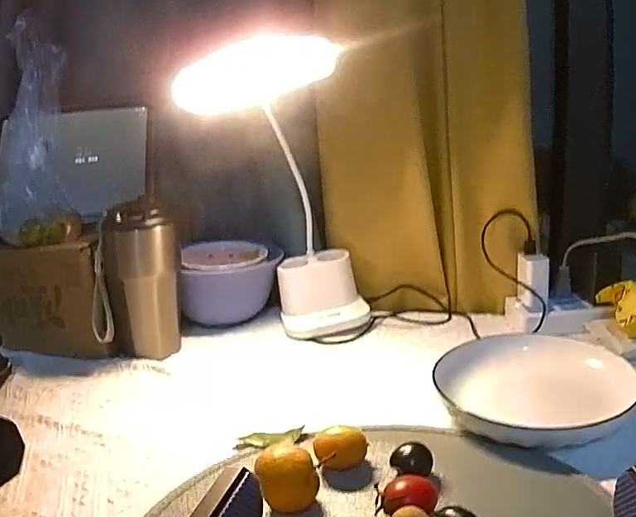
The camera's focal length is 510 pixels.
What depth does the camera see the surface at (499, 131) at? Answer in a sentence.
Looking through the camera, the surface at (499, 131) is about 20.9 in away.

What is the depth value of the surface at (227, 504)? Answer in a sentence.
Relative to the camera, the surface at (227, 504) sits at a depth of 3.7 in.

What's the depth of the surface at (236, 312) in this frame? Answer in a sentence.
The range from the camera to the surface at (236, 312) is 24.3 in.

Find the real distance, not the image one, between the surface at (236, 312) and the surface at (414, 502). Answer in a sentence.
The distance of the surface at (236, 312) from the surface at (414, 502) is about 15.5 in.

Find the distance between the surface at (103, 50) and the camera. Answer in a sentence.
In this image, the depth of the surface at (103, 50) is roughly 25.5 in.

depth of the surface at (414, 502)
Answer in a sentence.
From the viewpoint of this photo, the surface at (414, 502) is 10.3 in away.

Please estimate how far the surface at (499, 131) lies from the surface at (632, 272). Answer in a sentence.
The distance of the surface at (499, 131) from the surface at (632, 272) is about 9.0 in.

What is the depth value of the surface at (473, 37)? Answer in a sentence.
In this image, the depth of the surface at (473, 37) is roughly 20.2 in.

